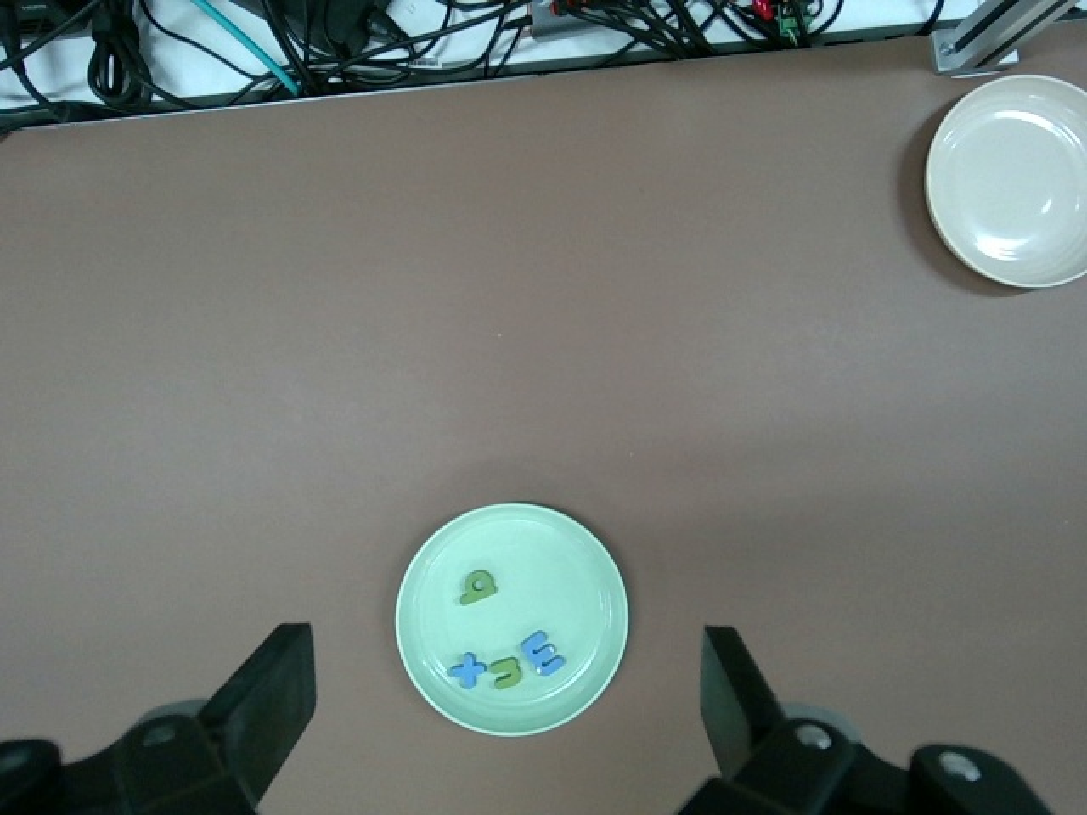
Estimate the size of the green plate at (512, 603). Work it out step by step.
True size: about 19.9 cm
Edge pixels: (512, 505), (512, 736)
Apparent size = 736 - 505 = 231 px
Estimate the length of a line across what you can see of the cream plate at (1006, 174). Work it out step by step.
True size: about 19.3 cm
Edge pixels: (1006, 77), (1006, 282)
Apparent size = 282 - 77 = 205 px
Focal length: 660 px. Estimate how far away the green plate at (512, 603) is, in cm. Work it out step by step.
Distance = focal length * true size / apparent size = 660 * 19.9 / 231 = 56.9 cm
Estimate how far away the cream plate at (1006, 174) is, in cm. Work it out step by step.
Distance = focal length * true size / apparent size = 660 * 19.3 / 205 = 62.1 cm
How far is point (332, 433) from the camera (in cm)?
59.1
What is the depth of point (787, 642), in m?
0.602
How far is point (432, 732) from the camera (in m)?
0.584
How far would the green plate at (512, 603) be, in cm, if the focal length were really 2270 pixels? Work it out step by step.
Distance = focal length * true size / apparent size = 2270 * 19.9 / 231 = 195.6 cm
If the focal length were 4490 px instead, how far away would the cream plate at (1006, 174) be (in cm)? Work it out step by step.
Distance = focal length * true size / apparent size = 4490 * 19.3 / 205 = 422.7 cm
